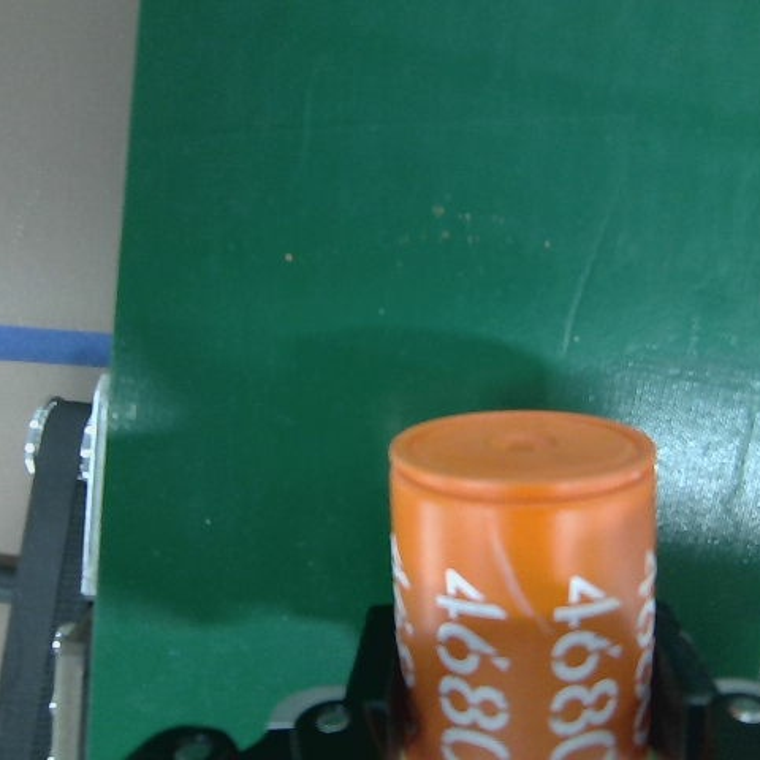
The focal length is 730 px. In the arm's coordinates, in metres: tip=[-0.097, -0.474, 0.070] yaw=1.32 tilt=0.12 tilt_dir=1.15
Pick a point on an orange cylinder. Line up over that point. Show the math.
Orange cylinder: pixel (523, 510)
Going straight down, the gripper lands at: (513, 640)
Gap right in the image ≈ -0.006 m
Gap up in the image ≈ 0.044 m
Image right, in the arm's axes = (cos(yaw), sin(yaw)) = (cos(1.32), sin(1.32)) = (0.248, 0.969)
Image up, in the arm's axes = (-sin(yaw), cos(yaw)) = (-0.969, 0.248)
Move = gap right × image right + gap up × image up = -0.006 × (0.248, 0.969) + 0.044 × (-0.969, 0.248) = (-0.044, 0.005) m
Goal = tip + move = (-0.097, -0.474) + (-0.044, 0.005) = (-0.141, -0.469) m
Length of the move = √((-0.044)² + 0.005²) = 0.044 m
Lined up already (within 0.02 m)? 0.044 ≥ 0.02, so no
